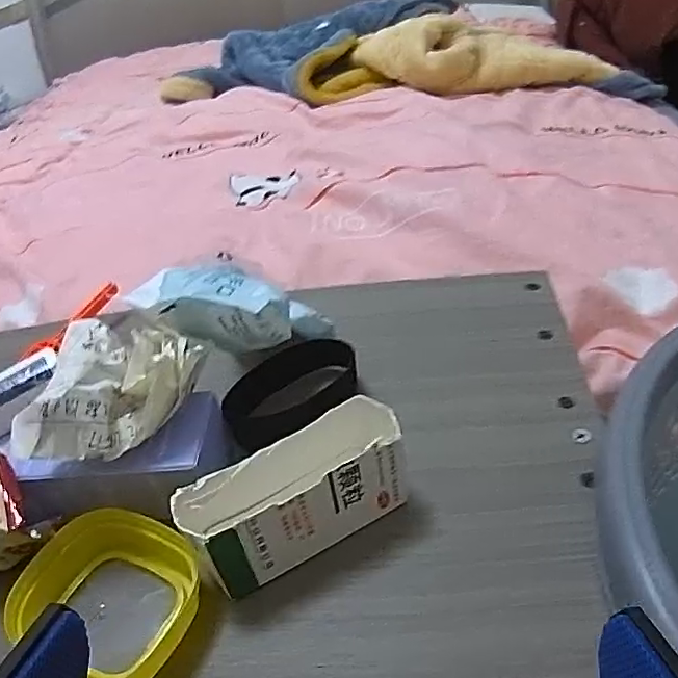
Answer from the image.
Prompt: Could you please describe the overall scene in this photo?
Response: A grey wood-grain board holding an assortment of small items sits in front of a bed with pink bedding. Part of a grey rounded object shows at the right edge, and blue gripper tips are visible in the lower corners. Soft blue and yellow fabric lies bunched up at the far end of the bed.

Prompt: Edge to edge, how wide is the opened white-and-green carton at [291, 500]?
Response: Close to 1.7 inches.

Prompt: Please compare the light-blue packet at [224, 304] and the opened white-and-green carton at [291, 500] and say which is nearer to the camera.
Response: It looks like the opened white-and-green carton is nearer.

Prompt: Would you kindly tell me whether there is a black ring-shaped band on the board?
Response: Yes, a black ring-shaped band is resting on the board.

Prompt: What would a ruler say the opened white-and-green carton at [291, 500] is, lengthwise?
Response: It measures roughly 3.1 inches.

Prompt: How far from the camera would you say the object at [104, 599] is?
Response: Somewhere near 9.1 inches.

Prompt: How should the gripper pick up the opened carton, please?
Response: Grip it gently across its narrow sides, since thin cardboard with an open top can easily be crushed.

